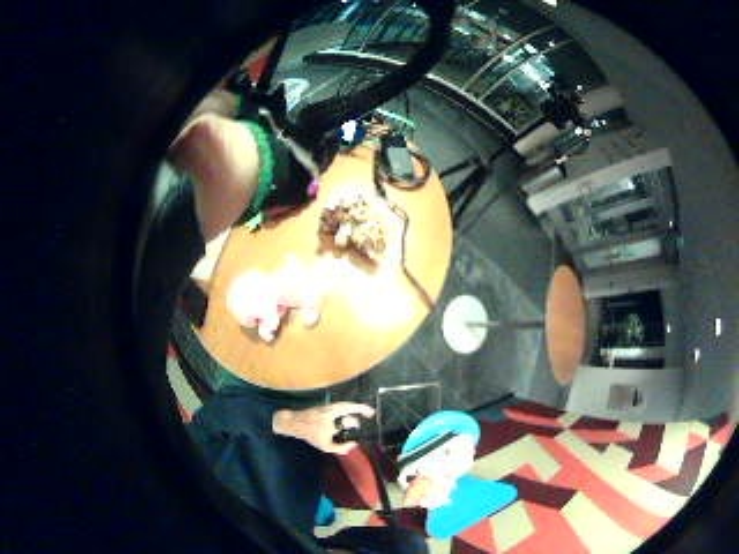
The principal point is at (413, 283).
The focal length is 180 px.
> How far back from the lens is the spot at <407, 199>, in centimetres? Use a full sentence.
The spot at <407, 199> lies at roughly 43.5 cm from the camera.
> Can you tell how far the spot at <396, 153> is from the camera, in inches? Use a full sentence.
From the lens, the spot at <396, 153> is about 15.4 in away.
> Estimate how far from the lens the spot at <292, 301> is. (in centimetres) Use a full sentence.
The spot at <292, 301> appears at a camera distance of 27.9 cm.
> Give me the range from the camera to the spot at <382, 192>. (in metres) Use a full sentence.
The spot at <382, 192> is at a depth of 0.400 m.
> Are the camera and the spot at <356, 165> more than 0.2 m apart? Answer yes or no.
yes
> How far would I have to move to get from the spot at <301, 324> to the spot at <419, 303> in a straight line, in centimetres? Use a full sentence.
The spot at <301, 324> and the spot at <419, 303> are 25.9 cm apart.
